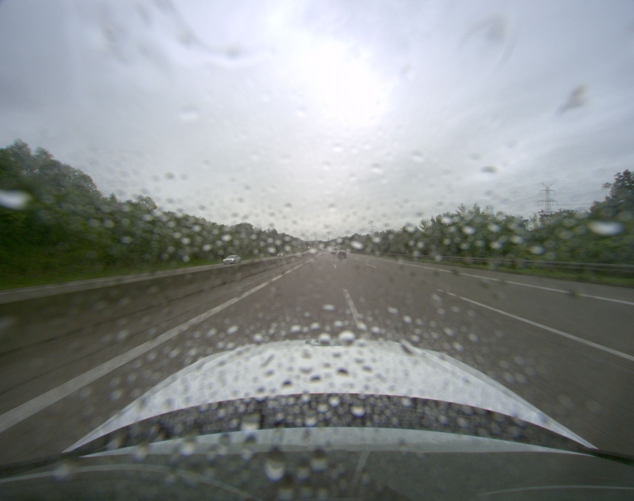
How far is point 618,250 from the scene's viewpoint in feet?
42.4

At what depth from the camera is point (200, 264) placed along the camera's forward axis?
46.8 m

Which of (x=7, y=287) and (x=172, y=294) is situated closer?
(x=172, y=294)

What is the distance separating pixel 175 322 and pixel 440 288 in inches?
345

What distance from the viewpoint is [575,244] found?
1643 cm

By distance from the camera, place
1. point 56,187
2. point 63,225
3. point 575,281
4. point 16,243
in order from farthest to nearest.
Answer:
point 56,187 → point 63,225 → point 16,243 → point 575,281

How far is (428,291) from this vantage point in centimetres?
861

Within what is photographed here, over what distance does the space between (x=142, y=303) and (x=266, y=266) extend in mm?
13331

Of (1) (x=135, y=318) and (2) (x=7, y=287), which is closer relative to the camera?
(1) (x=135, y=318)

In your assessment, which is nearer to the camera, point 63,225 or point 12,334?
point 12,334

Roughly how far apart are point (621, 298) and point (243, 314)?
10.7 metres

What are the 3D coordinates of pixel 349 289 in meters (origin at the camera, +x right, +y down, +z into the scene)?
(1.13, 1.56, 9.40)

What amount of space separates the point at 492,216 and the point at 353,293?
24337 millimetres

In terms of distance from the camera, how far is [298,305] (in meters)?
6.67

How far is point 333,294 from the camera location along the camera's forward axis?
814 cm

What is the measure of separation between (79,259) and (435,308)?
37.1m

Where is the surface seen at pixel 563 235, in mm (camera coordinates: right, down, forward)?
(17046, -970, 16733)

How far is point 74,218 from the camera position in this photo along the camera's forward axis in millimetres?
32000

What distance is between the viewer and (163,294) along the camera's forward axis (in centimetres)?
740

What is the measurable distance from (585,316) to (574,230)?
16.8 meters

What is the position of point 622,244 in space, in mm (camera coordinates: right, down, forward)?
(16173, -234, 12738)

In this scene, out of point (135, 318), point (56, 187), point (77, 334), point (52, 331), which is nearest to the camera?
point (52, 331)

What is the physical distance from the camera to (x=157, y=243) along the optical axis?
39.2 m
